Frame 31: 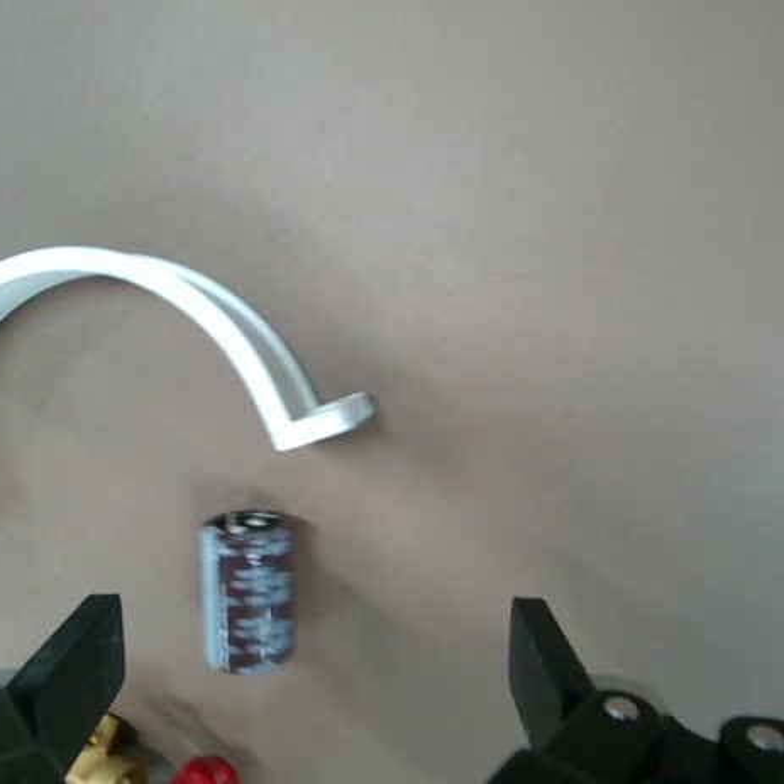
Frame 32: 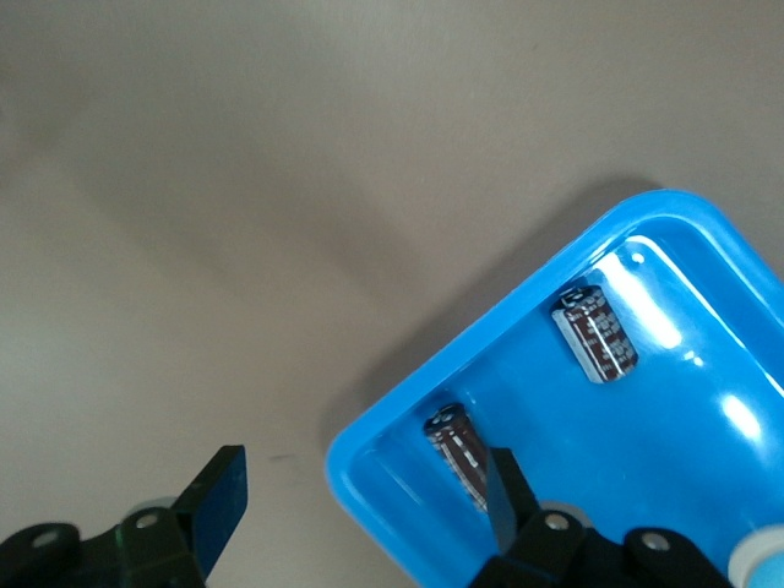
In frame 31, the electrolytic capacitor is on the left.
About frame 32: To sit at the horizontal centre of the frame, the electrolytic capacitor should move left.
